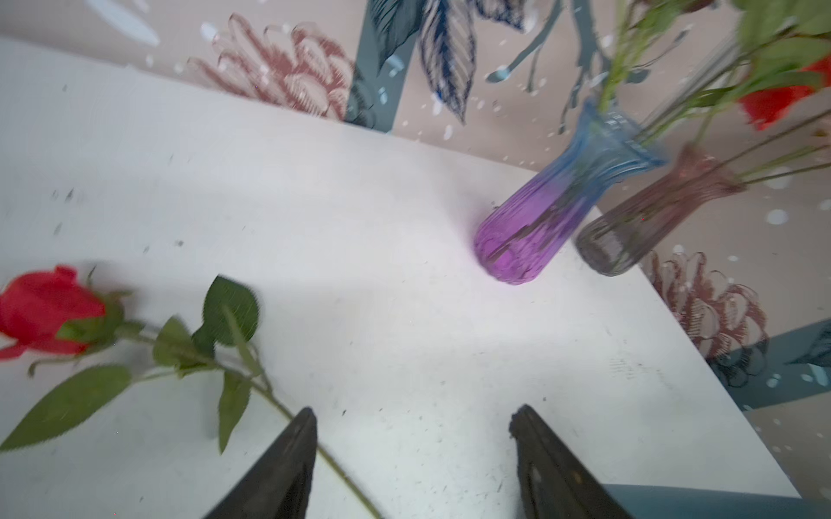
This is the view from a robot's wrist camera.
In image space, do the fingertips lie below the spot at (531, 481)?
No
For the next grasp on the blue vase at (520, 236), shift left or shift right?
Right
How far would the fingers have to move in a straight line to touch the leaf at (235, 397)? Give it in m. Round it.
~0.19 metres
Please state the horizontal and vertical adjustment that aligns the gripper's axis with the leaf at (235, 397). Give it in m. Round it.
Left by 0.13 metres, down by 0.10 metres
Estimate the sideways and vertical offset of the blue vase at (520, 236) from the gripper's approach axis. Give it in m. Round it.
Right by 0.14 metres, down by 0.06 metres
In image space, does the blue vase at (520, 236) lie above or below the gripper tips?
Above
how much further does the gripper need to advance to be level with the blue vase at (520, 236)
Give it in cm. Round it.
~28 centimetres
